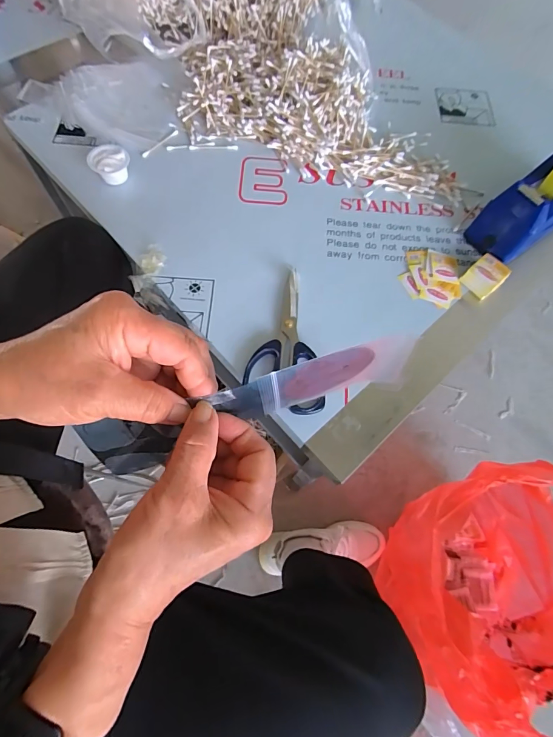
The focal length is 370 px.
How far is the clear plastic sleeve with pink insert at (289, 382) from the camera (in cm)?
25.0
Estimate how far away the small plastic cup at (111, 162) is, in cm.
52.0
